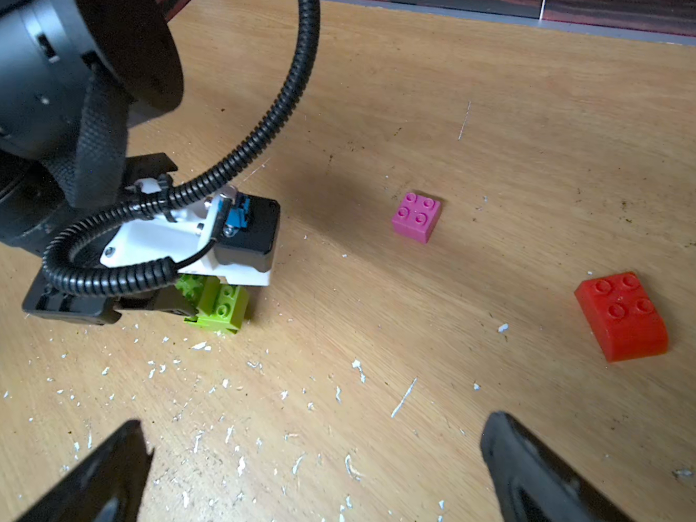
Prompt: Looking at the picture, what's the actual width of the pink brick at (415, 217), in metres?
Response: 0.034 metres.

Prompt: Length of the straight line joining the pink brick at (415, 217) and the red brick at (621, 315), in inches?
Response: 5.7 inches.

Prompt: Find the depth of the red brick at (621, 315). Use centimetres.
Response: 22.2 centimetres.

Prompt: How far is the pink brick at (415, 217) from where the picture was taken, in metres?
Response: 0.299 metres.

